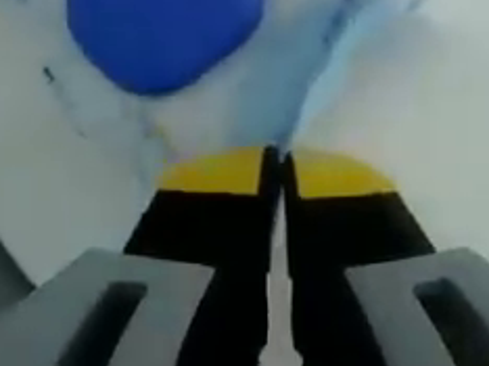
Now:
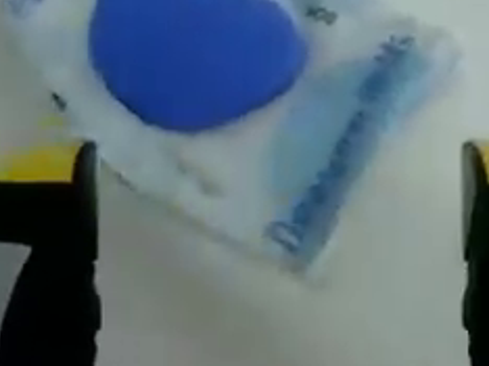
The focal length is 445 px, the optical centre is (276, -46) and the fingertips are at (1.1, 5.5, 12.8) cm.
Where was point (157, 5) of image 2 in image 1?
out of view
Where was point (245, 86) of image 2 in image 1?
[207, 38]
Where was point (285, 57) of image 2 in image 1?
[244, 1]
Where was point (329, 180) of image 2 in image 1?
[286, 132]
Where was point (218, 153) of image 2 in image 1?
[183, 114]
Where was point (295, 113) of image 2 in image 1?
[256, 62]
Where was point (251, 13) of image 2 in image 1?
out of view
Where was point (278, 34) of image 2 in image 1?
out of view
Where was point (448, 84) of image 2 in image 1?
[421, 16]
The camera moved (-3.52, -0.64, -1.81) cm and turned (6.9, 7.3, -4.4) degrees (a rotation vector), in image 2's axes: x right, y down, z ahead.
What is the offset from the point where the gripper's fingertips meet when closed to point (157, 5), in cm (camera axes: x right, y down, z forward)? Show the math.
In image 1: out of view, so can't triangulate
Depth ~ 19.5 cm
Right of the camera ~ -5.4 cm
Down from the camera ~ 2.3 cm
Offset = (right, down, depth) - fingertips = (-5.4, 2.3, 19.5) - (1.1, 5.5, 12.8) = (-6.5, -3.2, 6.7) cm
Between the fingers? no
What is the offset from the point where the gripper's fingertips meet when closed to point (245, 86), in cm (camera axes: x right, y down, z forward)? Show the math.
In image 1: (207, 38)
Lens distortion: small
Without the rotation = (207, 38) rotated by (-6.9, -7.3, 4.4) degrees = (135, 90)
Shift in x = 135 - 245 = -110 px
Pixels from centre = 135 - 276 = -141 px
Depth = (focal length * move right - pixels from centre * move ahead) / shift = (445 * (-3.52) - (-141) * (-1.81)) / (-110) = (-1566.4 - 255.21) / (-110) = -1821.61 / (-110) = 16.6 cm
Right of the camera ~ -1.2 cm
Down from the camera ~ 5.1 cm
Offset = (right, down, depth) - fingertips = (-1.2, 5.1, 16.6) - (1.1, 5.5, 12.8) = (-2.3, -0.4, 3.8) cm
Between the fingers? no
